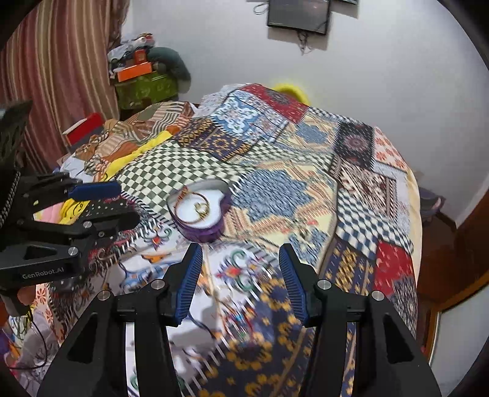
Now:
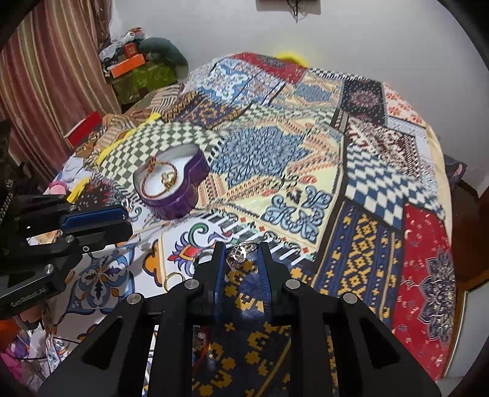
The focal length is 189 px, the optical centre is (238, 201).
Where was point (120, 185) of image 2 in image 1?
[145, 204]
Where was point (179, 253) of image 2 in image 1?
[225, 271]
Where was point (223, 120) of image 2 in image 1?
[235, 154]
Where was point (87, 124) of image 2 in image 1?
[87, 125]
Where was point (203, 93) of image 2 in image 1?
[217, 123]
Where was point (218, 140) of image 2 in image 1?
[239, 178]
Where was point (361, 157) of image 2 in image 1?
[349, 202]
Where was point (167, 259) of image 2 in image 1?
[214, 276]
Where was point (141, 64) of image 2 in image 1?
[147, 73]
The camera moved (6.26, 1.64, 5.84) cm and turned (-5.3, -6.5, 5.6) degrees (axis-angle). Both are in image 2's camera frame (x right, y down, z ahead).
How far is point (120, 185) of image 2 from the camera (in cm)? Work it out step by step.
In image 1: (145, 204)
Lens distortion: too large to triangulate
Estimated depth ≈ 26.4 cm
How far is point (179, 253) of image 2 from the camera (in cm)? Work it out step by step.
In image 1: (225, 271)
Lens distortion: small
Corrected for the turn = (225, 271) rotated by (5.3, 6.5, -5.6) degrees = (252, 252)
Disparity in x = 252 − 179 = 73 px
Pixels from centre = 252 − 238 = 14 px
Depth = (focal length × move right − pixels from centre × move ahead) / disparity = (189 × 6.26 − 14 × 5.84) / 73 = (1183.14 − 81.76) / 73 = 1101.38 / 73 = 15.1 cm
